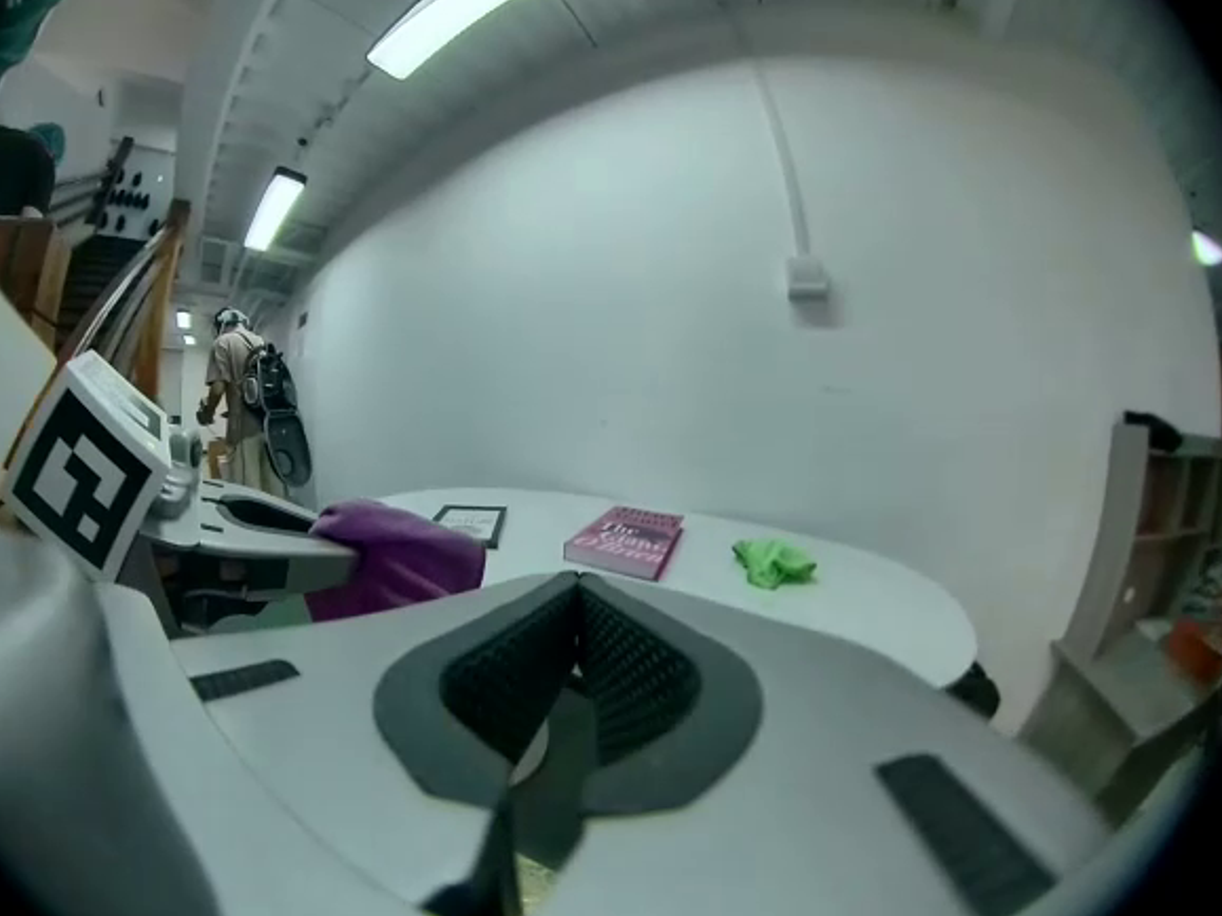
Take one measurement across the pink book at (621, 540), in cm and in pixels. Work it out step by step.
Real size ≈ 16.1 cm
Opposite edges: (579, 533), (675, 550)
Size in the image = √((675 - 579)² + (550 - 533)²) = 97 px
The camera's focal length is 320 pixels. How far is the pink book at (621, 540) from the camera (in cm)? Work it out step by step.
Distance = focal length · real size / size in the image = 320 · 16.1 / 97 = 53.1 cm
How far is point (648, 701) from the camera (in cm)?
6.7
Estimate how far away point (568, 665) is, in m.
0.097
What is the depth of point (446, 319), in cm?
122.1
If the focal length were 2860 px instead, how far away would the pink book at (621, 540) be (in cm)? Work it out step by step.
Distance = focal length · real size / size in the image = 2860 · 16.1 / 97 = 474.7 cm
